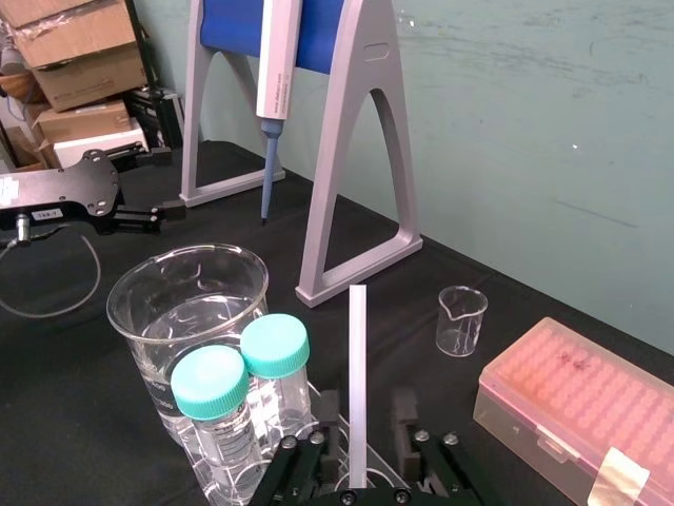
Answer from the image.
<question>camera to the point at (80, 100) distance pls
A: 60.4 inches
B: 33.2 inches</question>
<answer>A</answer>
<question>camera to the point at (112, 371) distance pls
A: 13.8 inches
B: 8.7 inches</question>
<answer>A</answer>
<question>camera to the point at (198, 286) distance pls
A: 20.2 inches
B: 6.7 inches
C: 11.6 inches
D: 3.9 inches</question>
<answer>C</answer>
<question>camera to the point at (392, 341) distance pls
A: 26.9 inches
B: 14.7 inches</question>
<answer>B</answer>
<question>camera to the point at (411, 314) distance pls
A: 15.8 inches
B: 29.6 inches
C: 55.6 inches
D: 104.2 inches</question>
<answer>A</answer>
